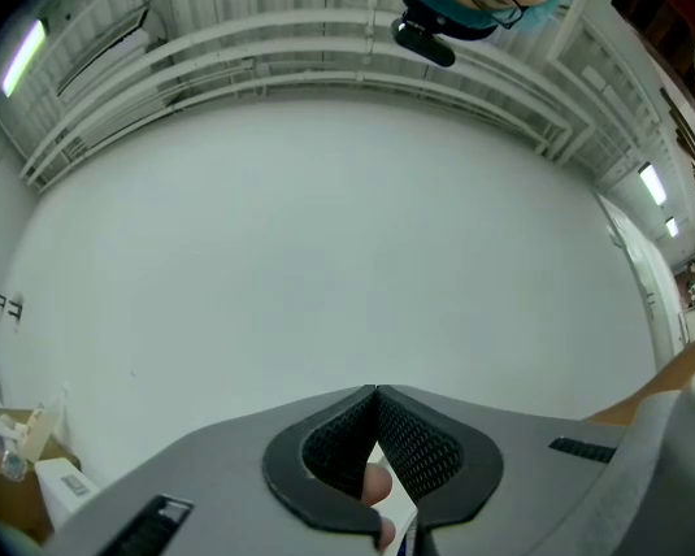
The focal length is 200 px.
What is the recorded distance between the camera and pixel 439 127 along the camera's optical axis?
2.911ft

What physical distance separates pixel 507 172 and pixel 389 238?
0.864 m

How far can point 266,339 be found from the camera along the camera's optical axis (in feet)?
1.305

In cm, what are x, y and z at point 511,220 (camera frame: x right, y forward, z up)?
(62.0, 59.2, 23.5)

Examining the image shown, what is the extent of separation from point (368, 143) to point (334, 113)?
1.196 ft

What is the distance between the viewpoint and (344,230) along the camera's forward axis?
0.526m

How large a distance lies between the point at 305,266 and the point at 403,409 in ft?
1.398

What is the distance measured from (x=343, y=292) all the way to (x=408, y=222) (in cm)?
28.9

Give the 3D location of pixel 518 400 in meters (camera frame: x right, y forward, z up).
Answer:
(0.417, 0.322, -0.302)

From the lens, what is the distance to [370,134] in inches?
30.73

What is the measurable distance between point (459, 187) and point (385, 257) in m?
0.467

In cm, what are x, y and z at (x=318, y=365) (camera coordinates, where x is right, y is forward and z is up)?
(-6.0, 37.5, -17.7)

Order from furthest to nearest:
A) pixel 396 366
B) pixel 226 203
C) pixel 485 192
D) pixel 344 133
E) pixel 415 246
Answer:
pixel 344 133 > pixel 485 192 > pixel 226 203 > pixel 415 246 > pixel 396 366

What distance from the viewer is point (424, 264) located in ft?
1.591

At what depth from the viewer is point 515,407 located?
316 millimetres

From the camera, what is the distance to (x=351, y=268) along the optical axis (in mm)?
475

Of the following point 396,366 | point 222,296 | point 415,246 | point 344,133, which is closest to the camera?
point 396,366

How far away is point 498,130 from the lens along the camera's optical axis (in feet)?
3.403

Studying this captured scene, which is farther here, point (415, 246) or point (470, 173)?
point (470, 173)

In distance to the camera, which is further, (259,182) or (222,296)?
(259,182)

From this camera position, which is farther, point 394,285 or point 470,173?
point 470,173

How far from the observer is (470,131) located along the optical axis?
3.049 feet

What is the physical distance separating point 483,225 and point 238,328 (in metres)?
0.779
